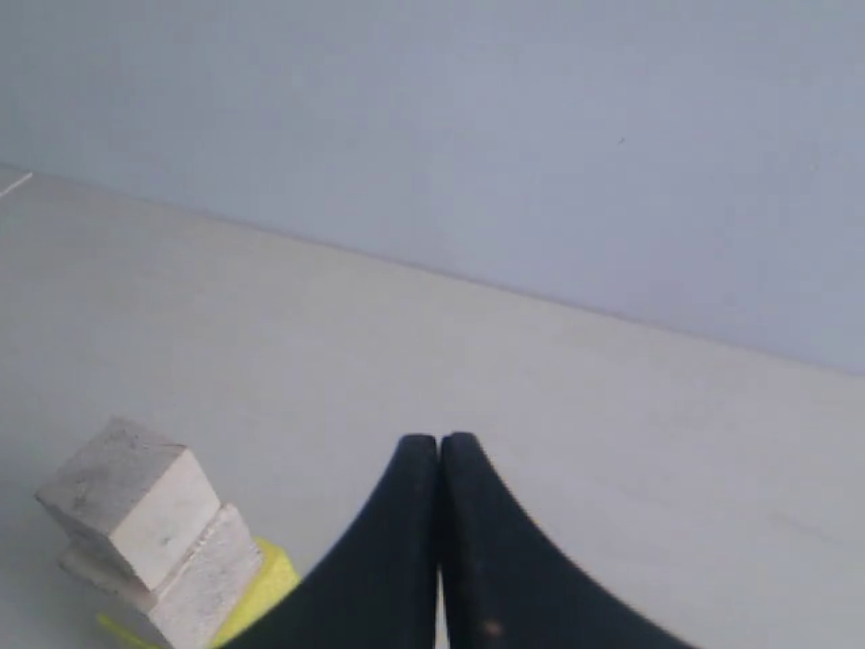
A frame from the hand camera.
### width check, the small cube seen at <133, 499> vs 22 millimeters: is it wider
yes

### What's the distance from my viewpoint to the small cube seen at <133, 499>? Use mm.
It's 236 millimeters away.

